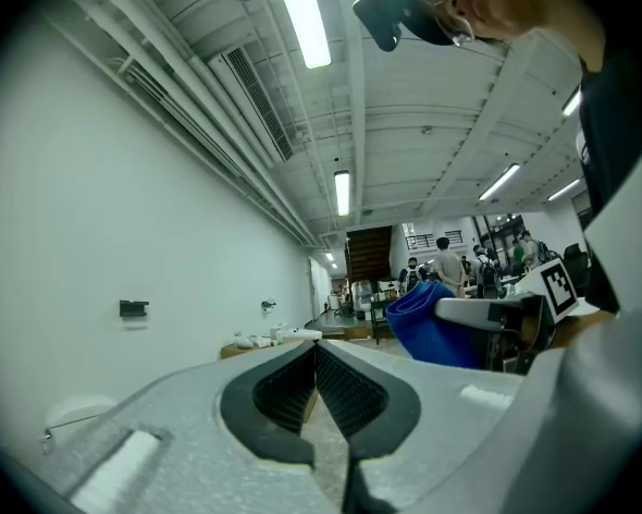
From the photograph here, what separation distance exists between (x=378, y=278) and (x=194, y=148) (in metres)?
4.95

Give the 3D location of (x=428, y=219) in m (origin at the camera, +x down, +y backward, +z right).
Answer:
(-0.941, -3.676, 2.680)

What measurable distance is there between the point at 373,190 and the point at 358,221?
1014 millimetres

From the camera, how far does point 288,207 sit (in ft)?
8.52

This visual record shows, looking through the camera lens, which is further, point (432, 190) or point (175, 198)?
point (432, 190)

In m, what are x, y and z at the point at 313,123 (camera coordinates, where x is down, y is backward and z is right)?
(-1.507, -1.561, -0.068)

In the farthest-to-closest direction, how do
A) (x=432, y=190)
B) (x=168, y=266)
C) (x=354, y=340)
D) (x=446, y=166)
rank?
1. (x=354, y=340)
2. (x=432, y=190)
3. (x=446, y=166)
4. (x=168, y=266)

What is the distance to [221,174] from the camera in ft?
5.18

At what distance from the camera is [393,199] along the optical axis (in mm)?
3291

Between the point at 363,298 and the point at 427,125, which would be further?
the point at 363,298

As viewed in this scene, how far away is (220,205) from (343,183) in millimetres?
1595

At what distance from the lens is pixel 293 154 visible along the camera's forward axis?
178.8cm

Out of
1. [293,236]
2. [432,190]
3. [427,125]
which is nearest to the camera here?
[427,125]

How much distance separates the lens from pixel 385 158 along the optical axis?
2.16 meters

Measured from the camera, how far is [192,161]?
1251 mm

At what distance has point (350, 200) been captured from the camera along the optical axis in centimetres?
311.7

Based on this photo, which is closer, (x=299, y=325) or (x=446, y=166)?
(x=446, y=166)

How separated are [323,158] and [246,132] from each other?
1.12m

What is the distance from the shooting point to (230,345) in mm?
1423

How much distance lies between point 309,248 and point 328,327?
2.32m

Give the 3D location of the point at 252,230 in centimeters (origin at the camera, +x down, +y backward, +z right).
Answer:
(-40.4, -234.3, -102.0)

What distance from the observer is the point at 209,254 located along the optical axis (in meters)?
1.45

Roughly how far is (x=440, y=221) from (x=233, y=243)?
175.24 inches
